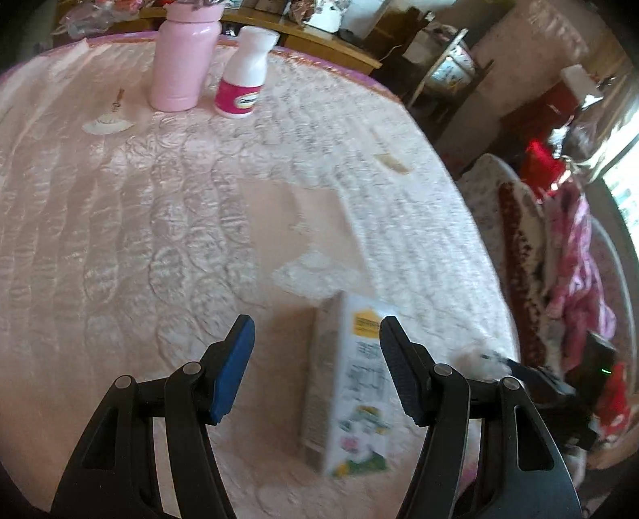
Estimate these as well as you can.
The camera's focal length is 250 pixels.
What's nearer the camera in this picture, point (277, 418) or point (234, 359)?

point (234, 359)

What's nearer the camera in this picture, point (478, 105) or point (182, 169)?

point (182, 169)

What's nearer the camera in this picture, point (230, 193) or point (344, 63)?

point (230, 193)

